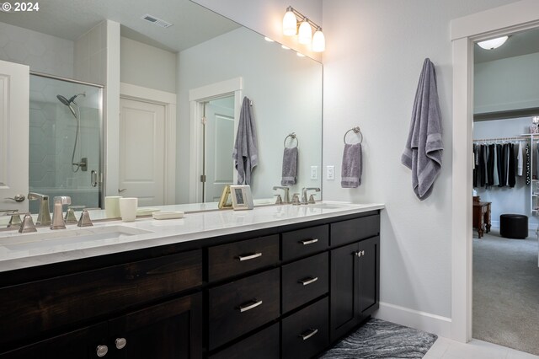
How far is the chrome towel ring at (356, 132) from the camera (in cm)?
266.0
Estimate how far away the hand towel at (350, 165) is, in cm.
262.9
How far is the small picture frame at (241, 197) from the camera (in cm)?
214.3
